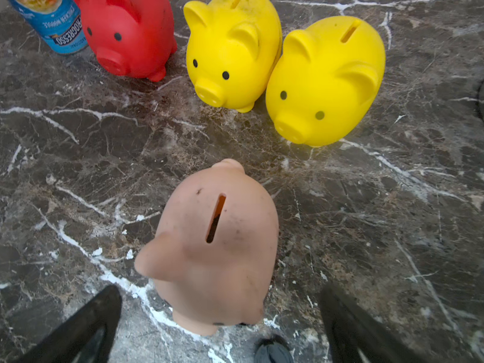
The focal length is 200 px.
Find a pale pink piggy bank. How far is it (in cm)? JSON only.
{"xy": [208, 259], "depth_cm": 12.6}
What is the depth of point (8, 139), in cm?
29.6
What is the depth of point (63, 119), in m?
0.298
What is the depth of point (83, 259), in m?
0.233
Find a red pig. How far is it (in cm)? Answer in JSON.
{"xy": [127, 28], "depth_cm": 22.3}
